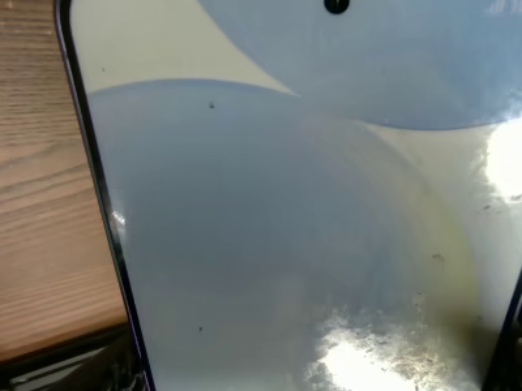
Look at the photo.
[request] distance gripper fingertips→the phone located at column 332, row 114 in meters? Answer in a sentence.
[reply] The gap between the jaw tips and the phone located at column 332, row 114 is about 0.057 m.
